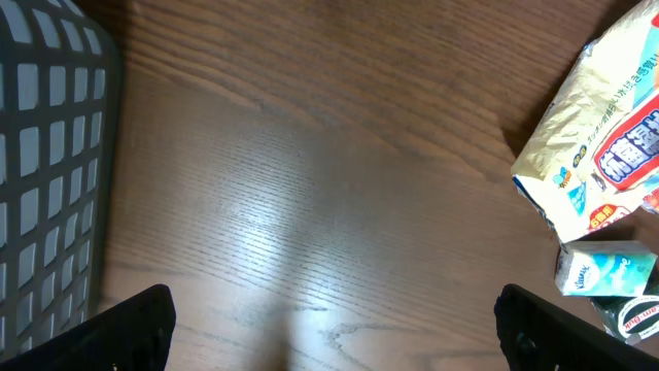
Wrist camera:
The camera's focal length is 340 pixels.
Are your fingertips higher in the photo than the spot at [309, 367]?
yes
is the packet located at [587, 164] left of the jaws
no
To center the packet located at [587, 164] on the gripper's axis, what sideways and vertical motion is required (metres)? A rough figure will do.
0.21 metres to the right / 0.03 metres down
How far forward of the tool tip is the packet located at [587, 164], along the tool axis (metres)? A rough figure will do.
0.18 metres
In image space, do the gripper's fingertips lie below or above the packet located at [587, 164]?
below
